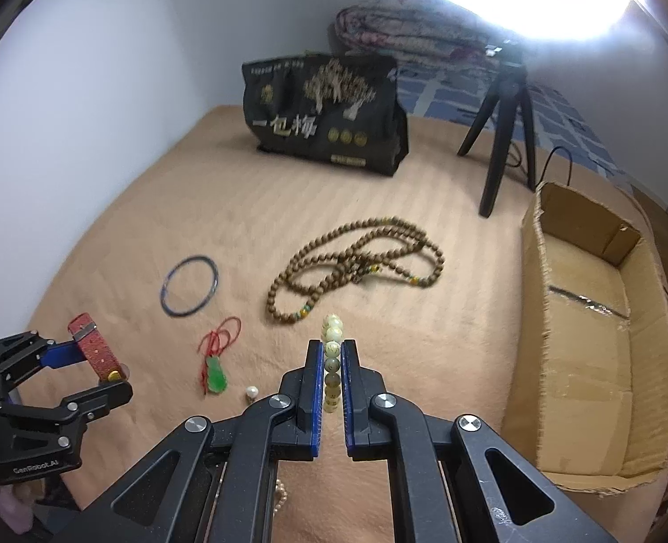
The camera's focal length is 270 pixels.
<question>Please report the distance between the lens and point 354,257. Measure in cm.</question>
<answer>~23.9 cm</answer>
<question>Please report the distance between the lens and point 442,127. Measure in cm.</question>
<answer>~39.5 cm</answer>
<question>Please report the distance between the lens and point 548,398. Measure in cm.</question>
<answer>~14.0 cm</answer>
